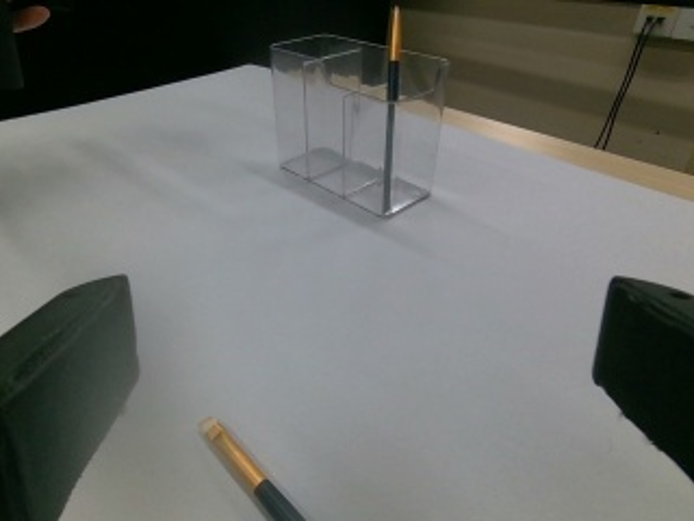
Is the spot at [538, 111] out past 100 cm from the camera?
yes
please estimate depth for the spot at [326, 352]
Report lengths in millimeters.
around 240 mm
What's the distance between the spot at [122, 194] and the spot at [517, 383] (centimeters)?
around 32.0 cm
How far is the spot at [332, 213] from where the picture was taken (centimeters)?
around 35.1 cm
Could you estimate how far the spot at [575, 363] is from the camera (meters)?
around 0.238 m
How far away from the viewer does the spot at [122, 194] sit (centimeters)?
around 37.2 cm
